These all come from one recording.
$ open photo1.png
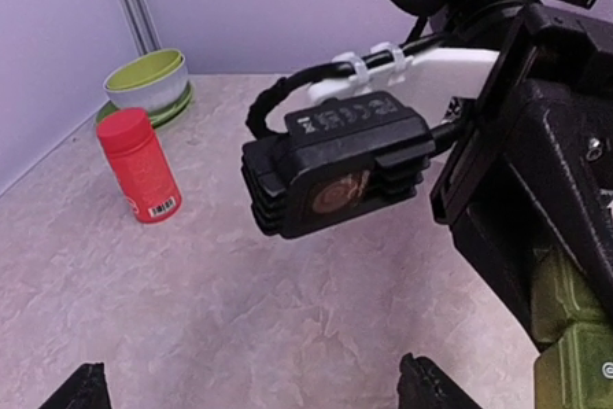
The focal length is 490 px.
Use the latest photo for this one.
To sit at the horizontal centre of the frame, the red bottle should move right.
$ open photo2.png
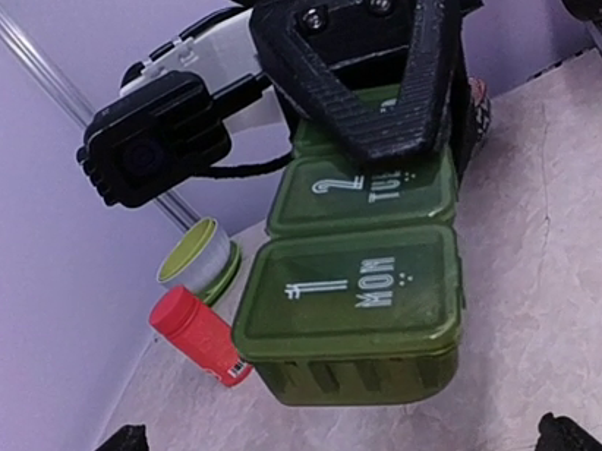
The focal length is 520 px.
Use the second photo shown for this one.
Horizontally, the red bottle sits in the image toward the left.
